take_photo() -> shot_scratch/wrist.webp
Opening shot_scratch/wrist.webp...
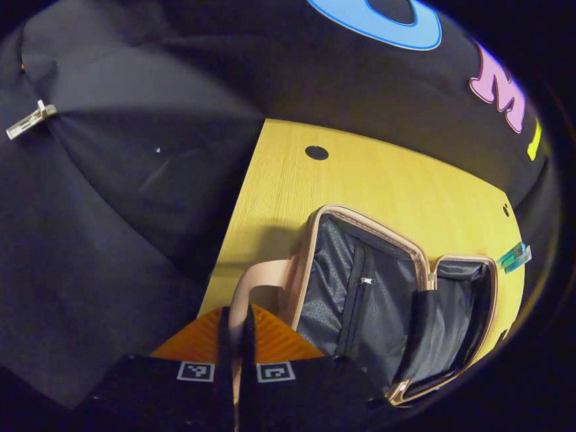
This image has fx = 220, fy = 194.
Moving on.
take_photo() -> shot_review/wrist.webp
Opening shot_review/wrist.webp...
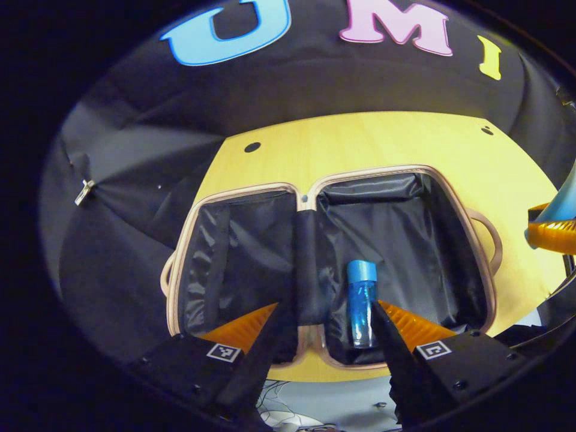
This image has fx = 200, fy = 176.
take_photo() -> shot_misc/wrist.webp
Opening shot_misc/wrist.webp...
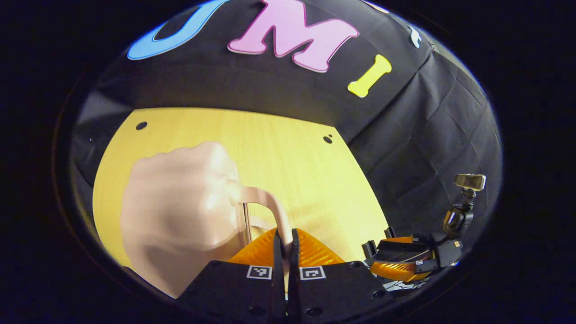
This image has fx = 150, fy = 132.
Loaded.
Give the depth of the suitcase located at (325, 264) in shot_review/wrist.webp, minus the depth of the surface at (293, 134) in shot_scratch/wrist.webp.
-11.1 inches
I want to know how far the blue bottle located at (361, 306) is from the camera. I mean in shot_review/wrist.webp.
7.8 inches
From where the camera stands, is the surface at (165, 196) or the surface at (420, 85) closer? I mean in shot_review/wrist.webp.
The surface at (420, 85)
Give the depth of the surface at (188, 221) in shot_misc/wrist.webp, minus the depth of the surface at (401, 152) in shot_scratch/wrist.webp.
-17.1 inches
